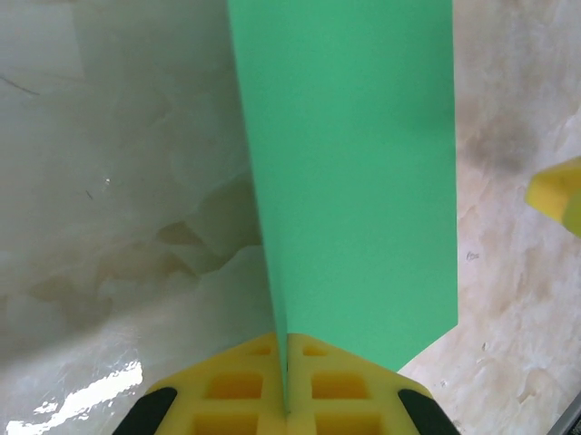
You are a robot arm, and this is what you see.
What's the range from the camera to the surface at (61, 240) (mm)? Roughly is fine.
Estimated at 96 mm.

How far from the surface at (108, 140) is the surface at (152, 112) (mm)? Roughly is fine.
Around 15 mm, point to point.

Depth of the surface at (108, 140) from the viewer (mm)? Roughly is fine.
99 mm, roughly.

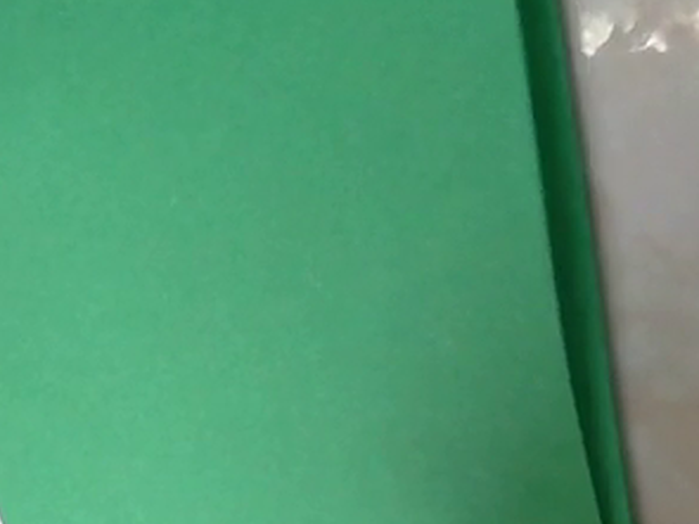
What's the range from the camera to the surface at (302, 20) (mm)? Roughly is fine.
Estimated at 71 mm.

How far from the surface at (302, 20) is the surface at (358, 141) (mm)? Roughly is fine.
Around 9 mm, point to point.

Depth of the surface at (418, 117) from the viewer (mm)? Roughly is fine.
67 mm, roughly.

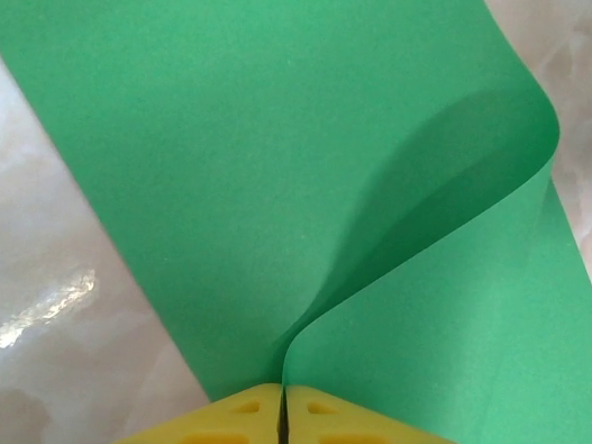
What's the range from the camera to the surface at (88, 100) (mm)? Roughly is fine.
Estimated at 79 mm.

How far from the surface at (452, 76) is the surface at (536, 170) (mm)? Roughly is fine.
Around 31 mm, point to point.

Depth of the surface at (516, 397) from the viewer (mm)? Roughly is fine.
109 mm, roughly.

